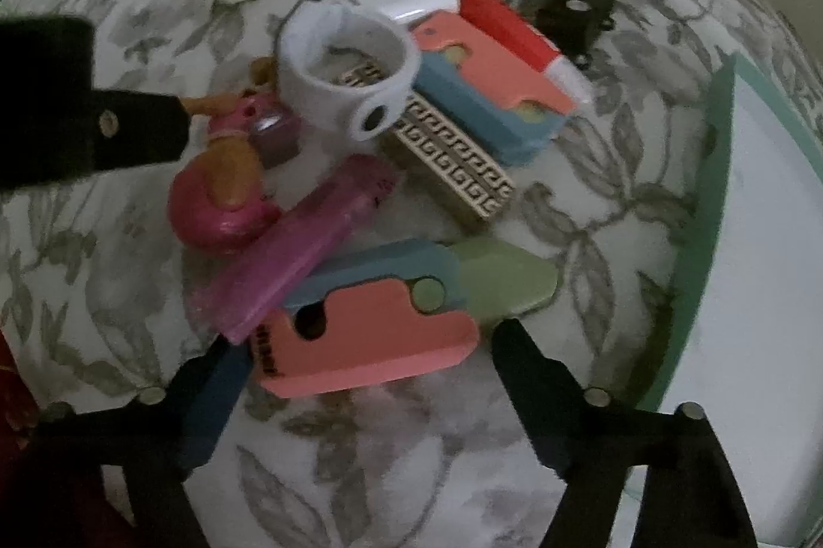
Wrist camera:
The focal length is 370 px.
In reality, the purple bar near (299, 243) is 2 cm wide.
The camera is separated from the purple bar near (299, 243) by 11 cm.
